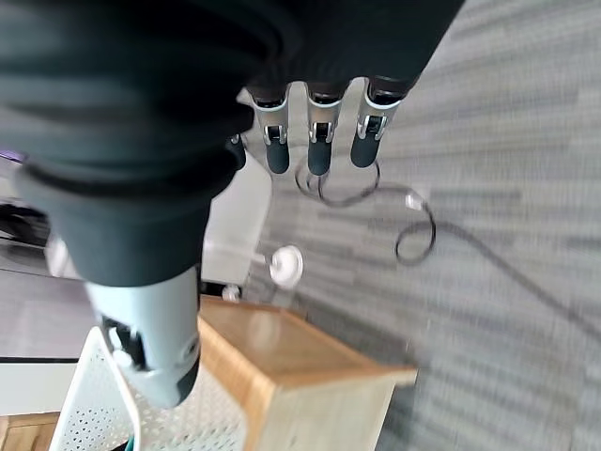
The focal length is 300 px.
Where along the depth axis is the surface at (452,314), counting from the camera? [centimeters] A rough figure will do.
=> Roughly 61 centimeters.
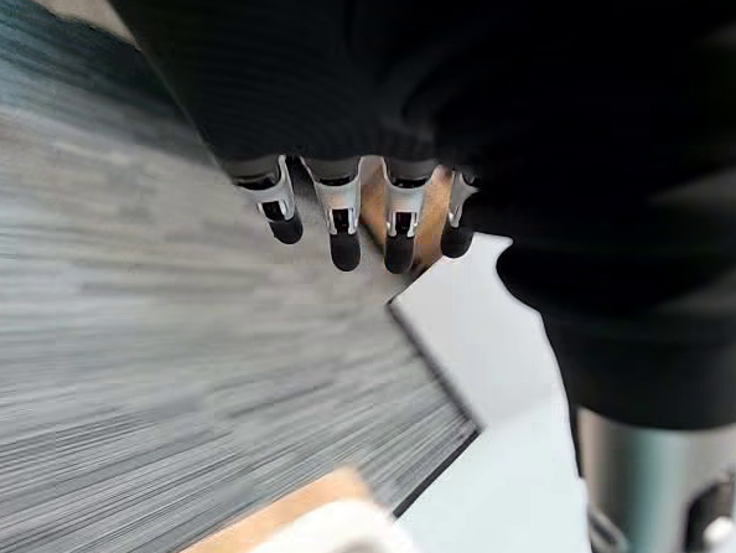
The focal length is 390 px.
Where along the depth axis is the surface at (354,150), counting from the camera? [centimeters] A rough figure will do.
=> Roughly 9 centimeters.
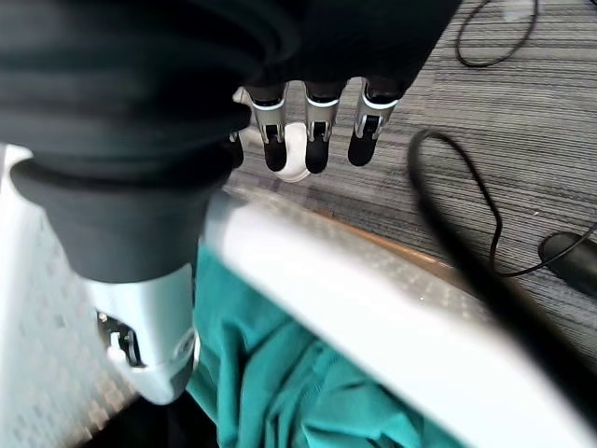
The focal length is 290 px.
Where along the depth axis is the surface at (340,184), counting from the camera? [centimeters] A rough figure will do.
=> Roughly 62 centimeters.
